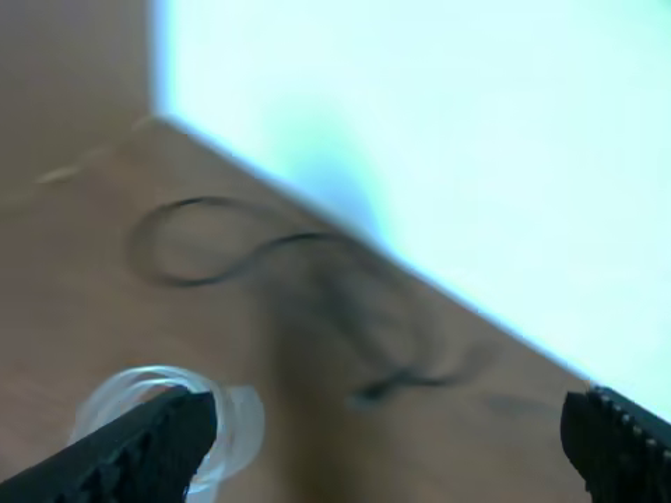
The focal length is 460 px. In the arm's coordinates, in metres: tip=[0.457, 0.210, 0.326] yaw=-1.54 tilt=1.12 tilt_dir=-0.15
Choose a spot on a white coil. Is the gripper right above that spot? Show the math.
White coil: at (228, 418)
Going straight down, the gripper lands: below the image
Offset right in the image ≈ -0.021 m
Offset up in the image ≈ 0.087 m
Image right, in the arm's axes = (cos(yaw), sin(yaw)) = (cos(-1.54), sin(-1.54)) = (0.031, -1.000)
Image up, in the arm's axes = (-sin(yaw), cos(yaw)) = (1.000, 0.031)
Move = offset right × image right + offset up × image up = -0.021 × (0.031, -1.000) + 0.087 × (1.000, 0.031) = (0.086, 0.024) m
Goal = tip + move = (0.457, 0.210) + (0.086, 0.024) = (0.543, 0.234) m
Length of the move = √(0.086² + 0.024²) = 0.089 m
Lined up (within 0.02 m)? 0.089 ≥ 0.02, so no
